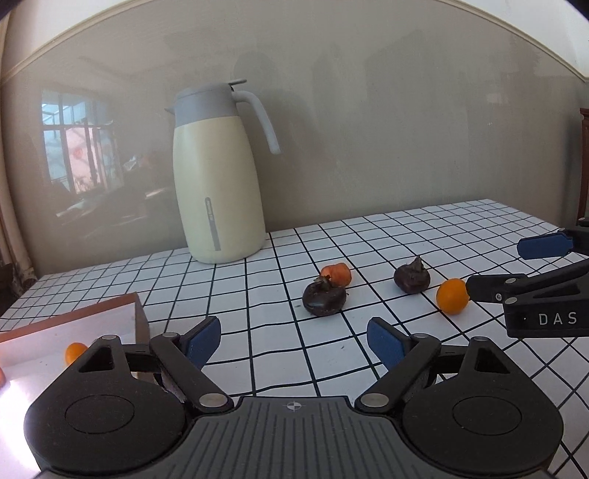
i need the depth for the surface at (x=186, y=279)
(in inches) About 15.0 in.
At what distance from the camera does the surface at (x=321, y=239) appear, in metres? I'd say 0.458 m.
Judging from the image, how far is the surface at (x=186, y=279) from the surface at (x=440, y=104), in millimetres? Looks like 638 mm.
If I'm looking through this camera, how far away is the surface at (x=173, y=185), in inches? Its depth is about 19.1 in.
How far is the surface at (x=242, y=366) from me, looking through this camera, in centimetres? 21.9 cm from the camera.
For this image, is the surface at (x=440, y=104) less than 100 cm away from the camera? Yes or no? yes
